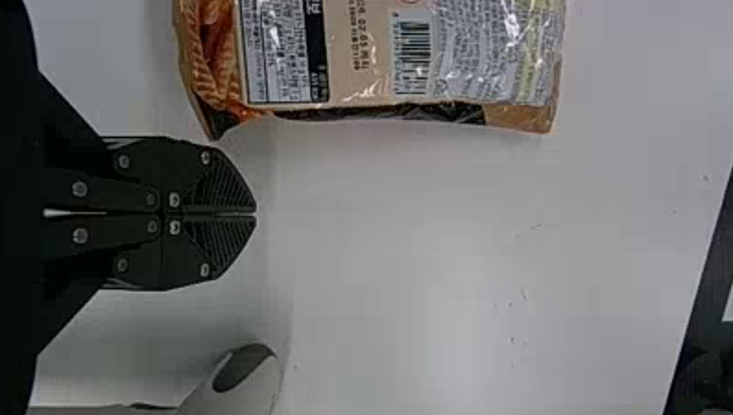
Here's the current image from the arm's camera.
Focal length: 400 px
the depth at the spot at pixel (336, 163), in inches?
8.9 inches.
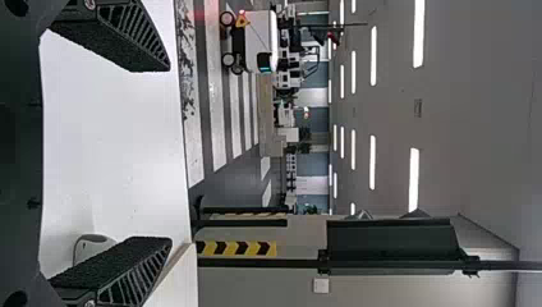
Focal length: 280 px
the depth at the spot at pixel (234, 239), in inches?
97.3 inches.
